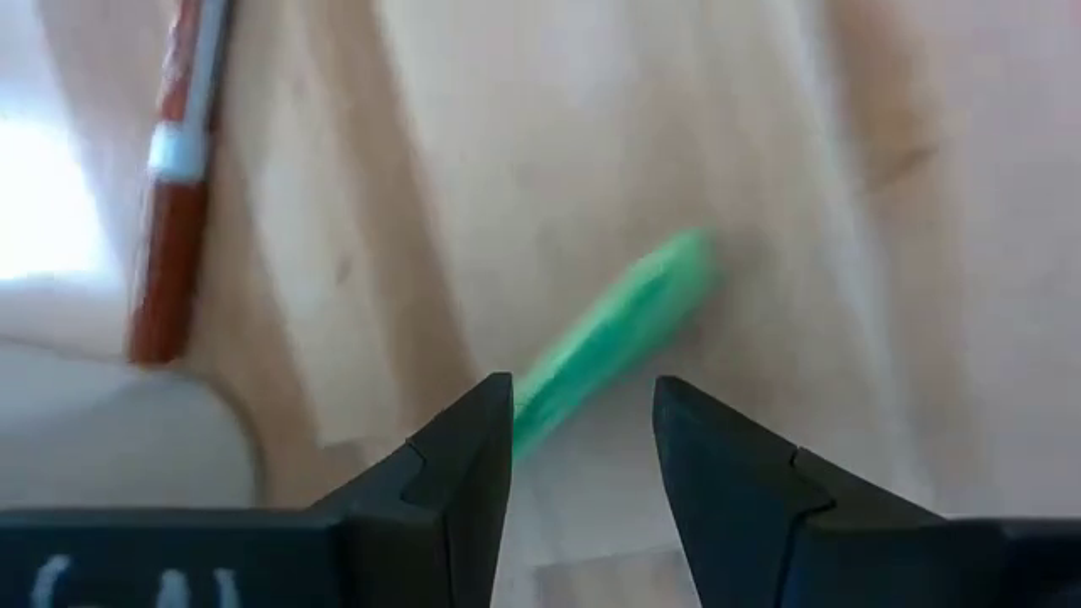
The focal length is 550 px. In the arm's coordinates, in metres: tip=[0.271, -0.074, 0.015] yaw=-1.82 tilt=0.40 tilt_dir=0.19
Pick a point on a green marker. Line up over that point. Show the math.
Green marker: pixel (607, 338)
Going straight down, the gripper lands at: (600, 395)
Error right in the picture ≈ 0.002 m
Error up in the picture ≈ 0.013 m
Picture right, in the arm's axes = (cos(yaw), sin(yaw)) = (cos(-1.82), sin(-1.82)) = (-0.247, -0.969)
Picture up, in the arm's axes = (-sin(yaw), cos(yaw)) = (0.969, -0.247)
Move = error right · picture right + error up · picture up = 0.002 · (-0.247, -0.969) + 0.013 · (0.969, -0.247) = (0.012, -0.005) m
New position = tip + move = (0.271, -0.074) + (0.012, -0.005) = (0.283, -0.079) m
Distance to move = √(0.012² + (-0.005)²) = 0.013 m
Lined up before moving (within 0.02 m)? 0.013 < 0.02, so yes
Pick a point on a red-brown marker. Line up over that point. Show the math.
Red-brown marker: pixel (176, 186)
Going straight down, the gripper lands at: (600, 395)
Error right in the picture ≈ -0.099 m
Error up in the picture ≈ 0.049 m
Picture right, in the arm's axes = (cos(yaw), sin(yaw)) = (cos(-1.82), sin(-1.82)) = (-0.247, -0.969)
Picture up, in the arm's axes = (-sin(yaw), cos(yaw)) = (0.969, -0.247)
Move = error right · picture right + error up · picture up = -0.099 · (-0.247, -0.969) + 0.049 · (0.969, -0.247) = (0.072, 0.084) m
New position = tip + move = (0.271, -0.074) + (0.072, 0.084) = (0.343, 0.010) m
Distance to move = √(0.072² + 0.084²) = 0.111 m
Lined up before moving (within 0.02 m)? 0.111 ≥ 0.02, so no
